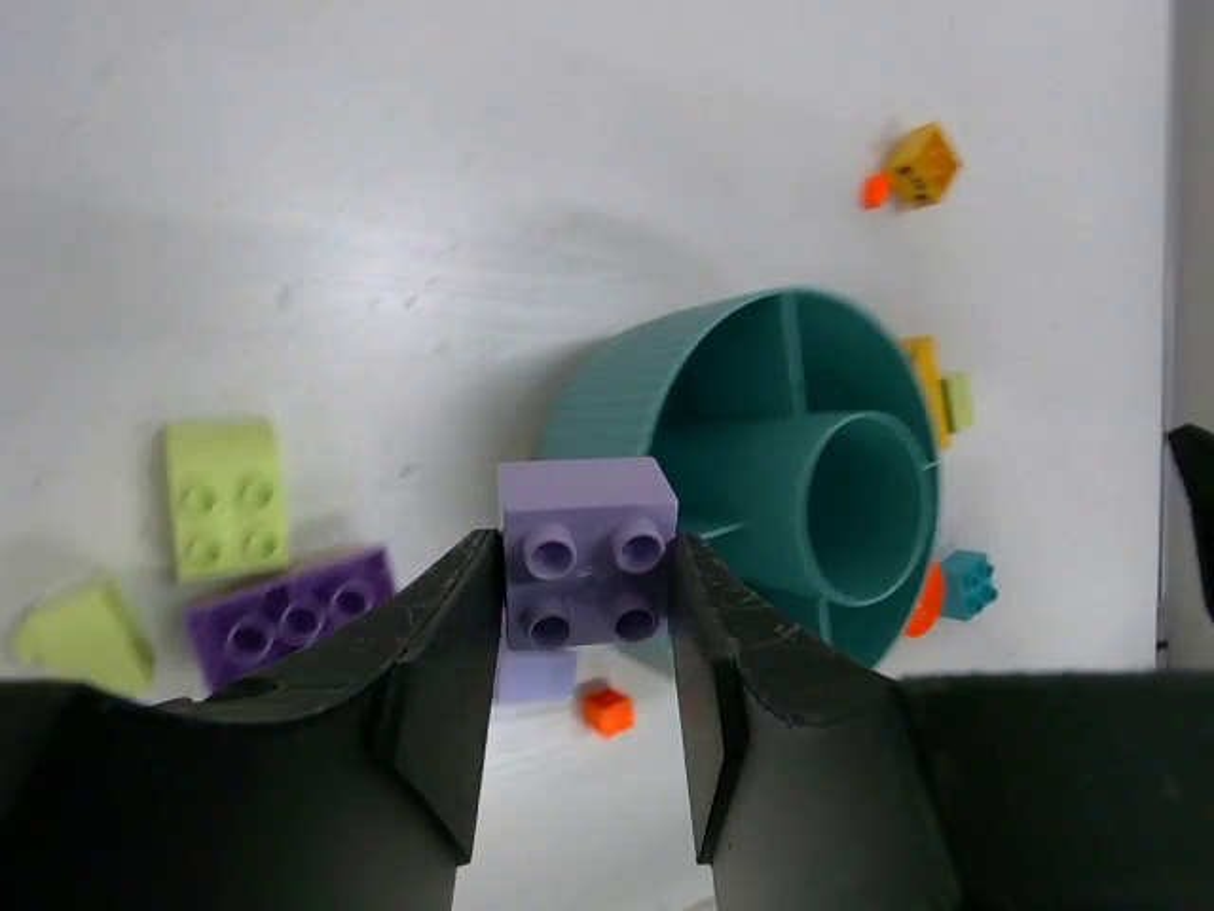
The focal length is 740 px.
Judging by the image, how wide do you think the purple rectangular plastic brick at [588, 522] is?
Around 3.0 cm.
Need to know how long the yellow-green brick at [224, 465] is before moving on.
Around 4.8 cm.
